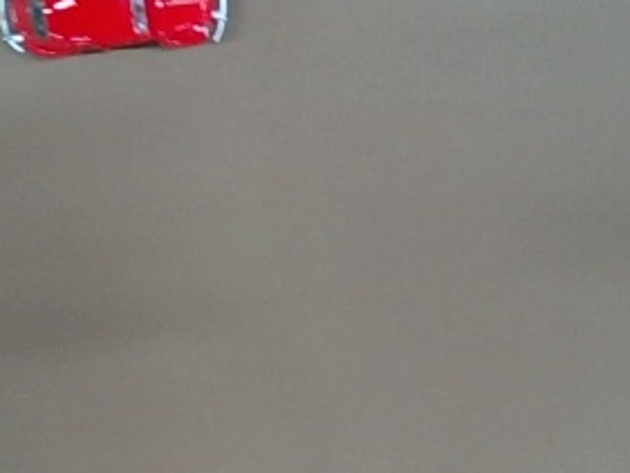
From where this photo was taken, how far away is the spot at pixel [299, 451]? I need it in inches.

22.0

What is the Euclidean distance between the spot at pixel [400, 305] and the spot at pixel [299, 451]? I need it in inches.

4.7

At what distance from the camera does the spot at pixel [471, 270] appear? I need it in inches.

20.8

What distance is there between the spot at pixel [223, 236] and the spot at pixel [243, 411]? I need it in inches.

4.6

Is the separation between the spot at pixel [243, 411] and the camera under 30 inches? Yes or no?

Yes

